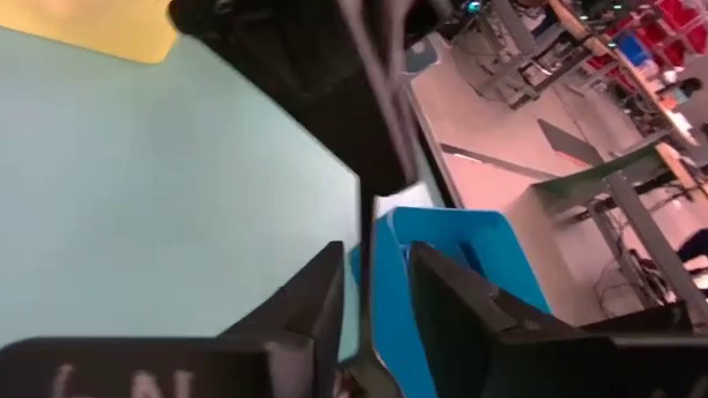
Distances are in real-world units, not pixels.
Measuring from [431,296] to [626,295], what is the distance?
3.32m

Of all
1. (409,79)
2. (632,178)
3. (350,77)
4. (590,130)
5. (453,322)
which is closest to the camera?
(453,322)

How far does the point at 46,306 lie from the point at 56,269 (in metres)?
0.02

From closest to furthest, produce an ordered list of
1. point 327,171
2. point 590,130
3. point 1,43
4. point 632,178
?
point 1,43 < point 327,171 < point 632,178 < point 590,130

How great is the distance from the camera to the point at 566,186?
107.66 inches

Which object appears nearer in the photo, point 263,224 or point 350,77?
point 350,77

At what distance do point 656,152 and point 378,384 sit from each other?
277.7 centimetres

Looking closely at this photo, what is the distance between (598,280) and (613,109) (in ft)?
13.65

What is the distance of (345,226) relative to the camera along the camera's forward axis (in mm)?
356

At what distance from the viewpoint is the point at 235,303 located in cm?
25.8

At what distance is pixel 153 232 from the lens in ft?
0.82

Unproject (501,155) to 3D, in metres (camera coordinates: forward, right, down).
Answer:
(2.779, 1.087, -0.320)

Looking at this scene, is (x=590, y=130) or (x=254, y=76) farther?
(x=590, y=130)

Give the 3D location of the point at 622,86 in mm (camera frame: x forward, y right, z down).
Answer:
(5858, 4202, -1759)

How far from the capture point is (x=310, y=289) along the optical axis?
0.243ft

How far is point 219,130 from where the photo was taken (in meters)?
0.32

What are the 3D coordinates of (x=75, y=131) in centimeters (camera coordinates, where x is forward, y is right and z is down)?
(25.0, -19.1, -4.6)

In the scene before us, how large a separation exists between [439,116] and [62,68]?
2414mm

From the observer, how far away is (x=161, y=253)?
0.24 metres

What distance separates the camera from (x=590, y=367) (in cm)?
4.0

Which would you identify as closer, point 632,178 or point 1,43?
point 1,43

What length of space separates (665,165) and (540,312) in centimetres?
295.0

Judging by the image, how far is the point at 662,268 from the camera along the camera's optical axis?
208.5 centimetres
